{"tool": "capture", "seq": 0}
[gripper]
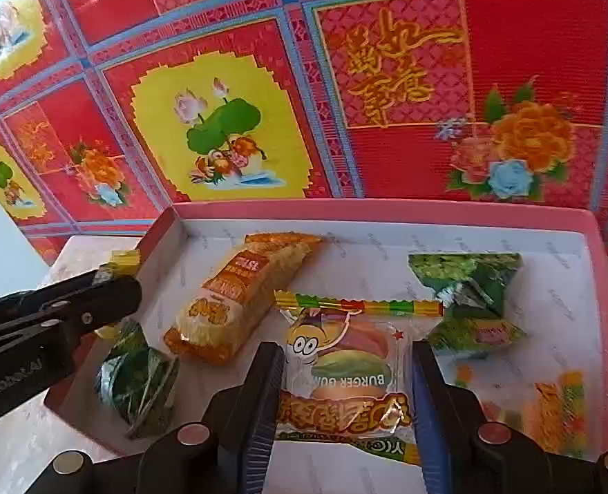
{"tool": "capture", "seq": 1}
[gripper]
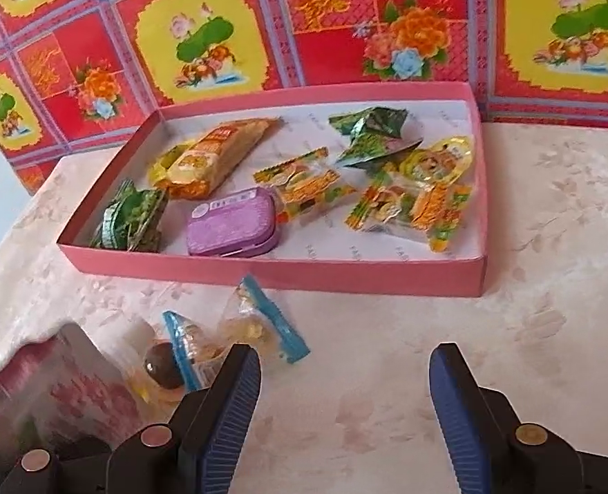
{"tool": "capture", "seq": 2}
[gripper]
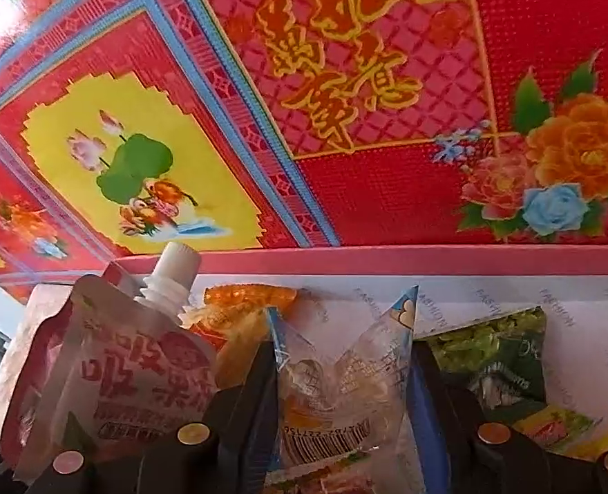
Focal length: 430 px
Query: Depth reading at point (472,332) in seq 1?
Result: Looks like 19.2cm.
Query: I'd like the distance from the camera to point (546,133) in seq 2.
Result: The camera is 10.0cm from point (546,133) in seq 2.
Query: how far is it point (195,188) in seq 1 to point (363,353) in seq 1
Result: Somewhere around 17.1cm.
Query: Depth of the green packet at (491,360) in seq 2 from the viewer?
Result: Roughly 11.9cm.
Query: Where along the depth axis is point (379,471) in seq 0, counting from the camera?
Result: Roughly 16.4cm from the viewpoint.
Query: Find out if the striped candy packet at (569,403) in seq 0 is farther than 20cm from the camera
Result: No.
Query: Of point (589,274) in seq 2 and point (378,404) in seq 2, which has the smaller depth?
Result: Point (378,404) in seq 2 is closest.
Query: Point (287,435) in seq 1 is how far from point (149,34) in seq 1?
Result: I get 32.1cm.
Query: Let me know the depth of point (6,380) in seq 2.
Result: 26.6cm, roughly.
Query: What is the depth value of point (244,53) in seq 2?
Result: About 10.8cm.
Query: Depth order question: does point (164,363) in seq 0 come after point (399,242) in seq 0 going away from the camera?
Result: No.
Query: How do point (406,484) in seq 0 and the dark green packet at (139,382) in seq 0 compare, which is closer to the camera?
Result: Point (406,484) in seq 0, I think.
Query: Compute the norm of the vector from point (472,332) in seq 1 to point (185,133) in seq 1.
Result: Looks like 29.9cm.
